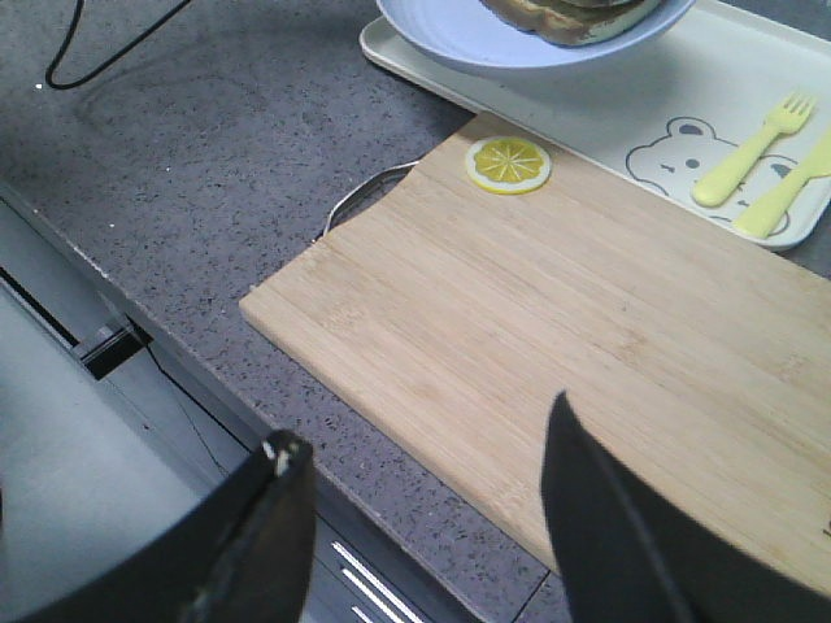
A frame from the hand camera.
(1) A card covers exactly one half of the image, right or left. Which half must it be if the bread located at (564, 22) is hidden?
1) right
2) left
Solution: 1
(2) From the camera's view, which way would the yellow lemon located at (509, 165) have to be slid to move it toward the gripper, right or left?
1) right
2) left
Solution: 2
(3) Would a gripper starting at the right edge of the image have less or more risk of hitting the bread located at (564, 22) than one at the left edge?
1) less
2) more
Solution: 2
